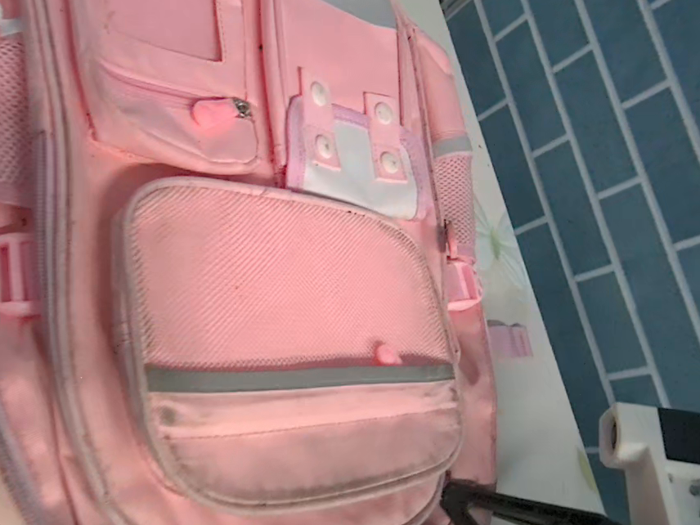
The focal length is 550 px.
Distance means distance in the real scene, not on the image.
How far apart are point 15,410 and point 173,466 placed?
0.061m

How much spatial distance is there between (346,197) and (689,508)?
0.228 metres

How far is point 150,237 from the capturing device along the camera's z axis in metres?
0.211

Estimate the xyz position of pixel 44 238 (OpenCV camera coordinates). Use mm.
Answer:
(-114, -9, 186)

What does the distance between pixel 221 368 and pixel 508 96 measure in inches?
20.21

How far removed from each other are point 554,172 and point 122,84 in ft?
1.604

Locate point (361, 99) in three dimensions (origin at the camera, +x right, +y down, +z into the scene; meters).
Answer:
(0.002, -0.091, 0.351)

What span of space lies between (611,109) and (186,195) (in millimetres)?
475

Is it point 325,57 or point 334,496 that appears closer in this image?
point 334,496

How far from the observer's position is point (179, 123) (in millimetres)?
247

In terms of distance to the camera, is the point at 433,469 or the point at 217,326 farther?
the point at 433,469

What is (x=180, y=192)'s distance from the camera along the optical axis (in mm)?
230

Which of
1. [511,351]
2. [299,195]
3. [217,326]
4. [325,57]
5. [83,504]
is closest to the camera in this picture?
[83,504]

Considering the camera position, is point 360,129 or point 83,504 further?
point 360,129

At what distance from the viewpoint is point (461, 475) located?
1.164ft

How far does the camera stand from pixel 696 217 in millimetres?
559

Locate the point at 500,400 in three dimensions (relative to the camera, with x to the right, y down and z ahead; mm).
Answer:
(116, 108, 497)

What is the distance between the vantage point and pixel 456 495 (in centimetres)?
33.2

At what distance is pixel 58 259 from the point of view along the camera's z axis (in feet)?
0.608

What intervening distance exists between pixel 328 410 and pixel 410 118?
0.202 m

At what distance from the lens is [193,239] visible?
22.8 centimetres

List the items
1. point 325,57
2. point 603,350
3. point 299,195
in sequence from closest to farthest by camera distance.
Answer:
point 299,195
point 325,57
point 603,350

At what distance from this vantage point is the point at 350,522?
0.251 m
